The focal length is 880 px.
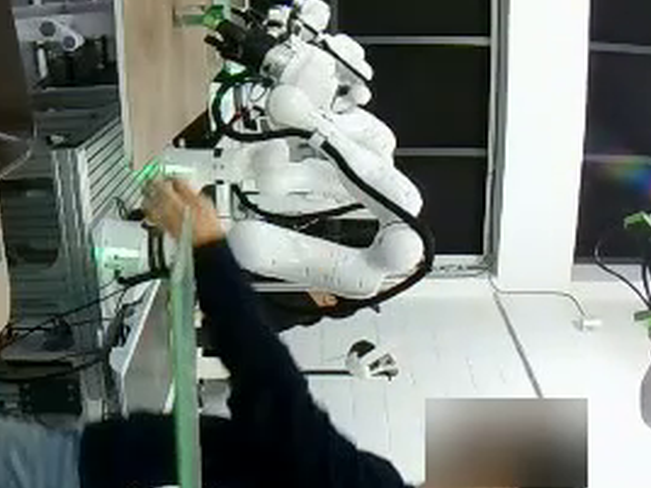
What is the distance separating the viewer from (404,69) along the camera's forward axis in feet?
21.187

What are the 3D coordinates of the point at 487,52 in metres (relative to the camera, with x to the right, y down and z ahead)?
(1.203, -1.425, 6.324)

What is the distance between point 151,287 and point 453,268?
4.832 m

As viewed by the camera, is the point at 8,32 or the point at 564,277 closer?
the point at 8,32

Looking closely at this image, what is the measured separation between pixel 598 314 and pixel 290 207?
4.170 meters

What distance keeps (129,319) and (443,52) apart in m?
4.828

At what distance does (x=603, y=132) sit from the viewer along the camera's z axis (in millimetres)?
6261

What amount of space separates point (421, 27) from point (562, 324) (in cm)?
235.5

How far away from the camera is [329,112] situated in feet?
6.306

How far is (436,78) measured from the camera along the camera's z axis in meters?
6.439

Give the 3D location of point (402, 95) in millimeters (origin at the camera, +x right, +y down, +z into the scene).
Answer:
(585, -1116, 6529)

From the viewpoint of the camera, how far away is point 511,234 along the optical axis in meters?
6.547

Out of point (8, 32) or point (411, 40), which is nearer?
point (8, 32)

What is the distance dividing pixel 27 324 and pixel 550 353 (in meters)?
4.151

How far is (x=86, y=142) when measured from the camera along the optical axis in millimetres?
1833

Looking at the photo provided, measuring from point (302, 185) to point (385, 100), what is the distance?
4.161 metres

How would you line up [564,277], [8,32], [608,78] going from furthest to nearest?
[564,277], [608,78], [8,32]

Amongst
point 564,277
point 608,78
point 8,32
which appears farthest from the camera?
point 564,277

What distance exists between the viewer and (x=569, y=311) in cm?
612.3

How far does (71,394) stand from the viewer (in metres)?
1.917

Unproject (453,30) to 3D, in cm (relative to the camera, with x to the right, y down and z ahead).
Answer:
(95.8, -158.4, 633.3)

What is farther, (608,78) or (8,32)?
(608,78)

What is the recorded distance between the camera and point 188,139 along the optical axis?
273.6cm
